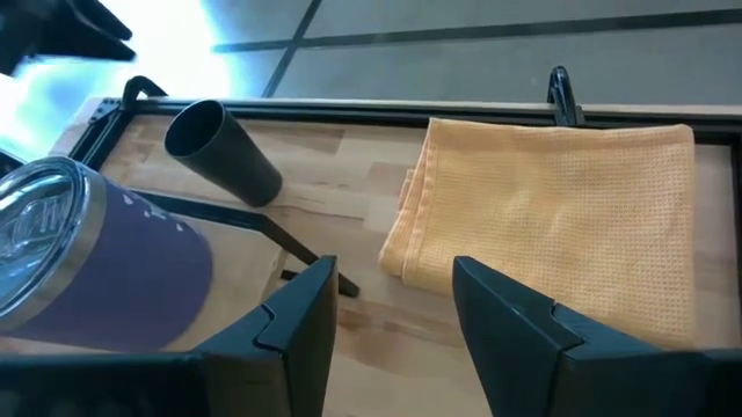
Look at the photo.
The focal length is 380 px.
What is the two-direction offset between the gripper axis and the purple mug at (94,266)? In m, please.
left by 0.157 m; down by 0.043 m

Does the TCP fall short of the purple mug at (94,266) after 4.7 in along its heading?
no

